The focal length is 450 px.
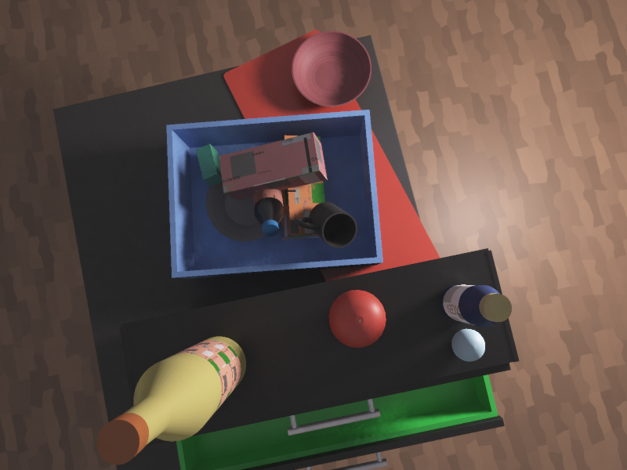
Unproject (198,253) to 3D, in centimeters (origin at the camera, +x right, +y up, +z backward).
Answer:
(-24.9, -4.0, -96.4)

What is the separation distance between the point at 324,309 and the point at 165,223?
515 millimetres

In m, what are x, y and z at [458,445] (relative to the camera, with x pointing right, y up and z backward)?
(0.500, -0.723, -1.530)

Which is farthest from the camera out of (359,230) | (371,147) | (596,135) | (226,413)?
(596,135)

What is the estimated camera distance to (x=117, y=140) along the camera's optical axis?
1002 mm

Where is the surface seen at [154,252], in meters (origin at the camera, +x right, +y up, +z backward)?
(-0.346, -0.038, -0.972)

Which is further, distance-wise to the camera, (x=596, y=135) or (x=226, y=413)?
(x=596, y=135)

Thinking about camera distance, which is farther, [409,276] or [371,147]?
[371,147]

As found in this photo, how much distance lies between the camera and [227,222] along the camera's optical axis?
3.154 feet

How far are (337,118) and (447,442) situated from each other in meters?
1.222

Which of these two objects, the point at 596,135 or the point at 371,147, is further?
the point at 596,135

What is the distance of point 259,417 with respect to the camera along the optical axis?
1.993 ft

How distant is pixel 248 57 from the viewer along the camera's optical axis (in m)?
1.700

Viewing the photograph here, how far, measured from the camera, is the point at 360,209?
3.175ft

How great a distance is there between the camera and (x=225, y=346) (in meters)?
0.555

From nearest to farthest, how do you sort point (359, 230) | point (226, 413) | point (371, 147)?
point (226, 413), point (371, 147), point (359, 230)

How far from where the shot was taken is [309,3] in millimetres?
1720

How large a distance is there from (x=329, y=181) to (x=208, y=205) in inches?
10.54

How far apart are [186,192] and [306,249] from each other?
0.927 feet

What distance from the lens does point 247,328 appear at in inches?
24.11

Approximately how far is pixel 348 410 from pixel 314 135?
1.608ft

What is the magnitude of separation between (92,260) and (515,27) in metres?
1.672

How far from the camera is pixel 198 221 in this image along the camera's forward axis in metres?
0.972
